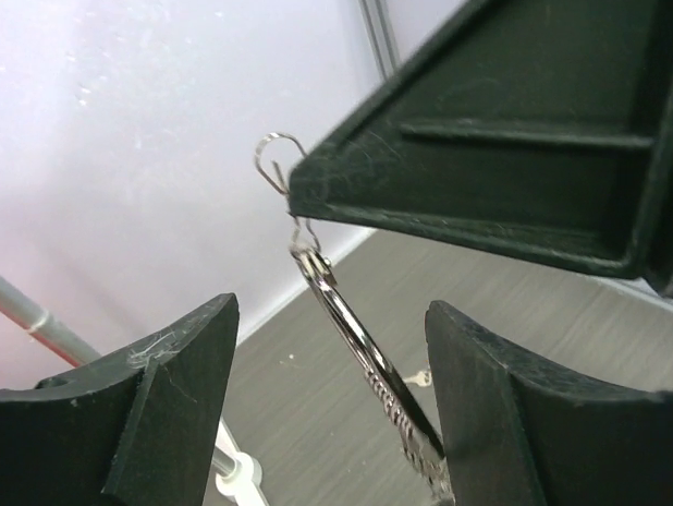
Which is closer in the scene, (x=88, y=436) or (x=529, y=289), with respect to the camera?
(x=88, y=436)

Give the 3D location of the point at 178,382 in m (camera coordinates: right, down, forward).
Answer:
(-0.035, 0.028, 0.093)

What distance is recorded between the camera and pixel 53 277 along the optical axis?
0.585m

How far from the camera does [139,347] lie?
0.096 m

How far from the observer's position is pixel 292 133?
710 millimetres

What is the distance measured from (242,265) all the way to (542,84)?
702 mm

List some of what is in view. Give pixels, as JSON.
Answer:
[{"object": "keyring", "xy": [304, 242]}]

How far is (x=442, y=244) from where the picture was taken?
0.777 m

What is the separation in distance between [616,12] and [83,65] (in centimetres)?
59.5

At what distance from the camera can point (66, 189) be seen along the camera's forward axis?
1.817 feet

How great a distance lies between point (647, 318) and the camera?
1.808ft

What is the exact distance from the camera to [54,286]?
0.589m

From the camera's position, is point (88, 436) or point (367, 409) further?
point (367, 409)

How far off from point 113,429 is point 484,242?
0.078 m

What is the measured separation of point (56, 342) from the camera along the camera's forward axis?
0.357 metres

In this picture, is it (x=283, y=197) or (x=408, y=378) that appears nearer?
(x=408, y=378)

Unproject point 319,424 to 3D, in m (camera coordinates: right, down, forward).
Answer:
(-0.024, 0.245, 0.606)

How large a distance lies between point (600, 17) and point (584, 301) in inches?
24.28
